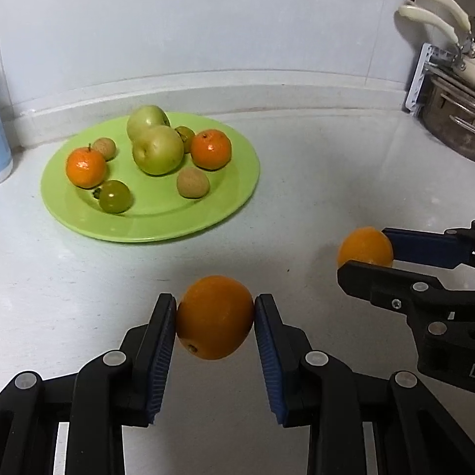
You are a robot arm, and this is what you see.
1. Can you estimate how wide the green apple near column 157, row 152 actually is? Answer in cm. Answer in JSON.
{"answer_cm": 4.9}
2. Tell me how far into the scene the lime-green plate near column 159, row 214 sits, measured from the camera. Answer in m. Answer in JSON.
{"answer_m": 0.255}
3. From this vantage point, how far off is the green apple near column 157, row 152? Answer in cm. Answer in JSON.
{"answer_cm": 27.0}
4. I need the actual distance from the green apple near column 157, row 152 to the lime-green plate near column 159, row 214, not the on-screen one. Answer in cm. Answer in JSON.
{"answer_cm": 6.0}
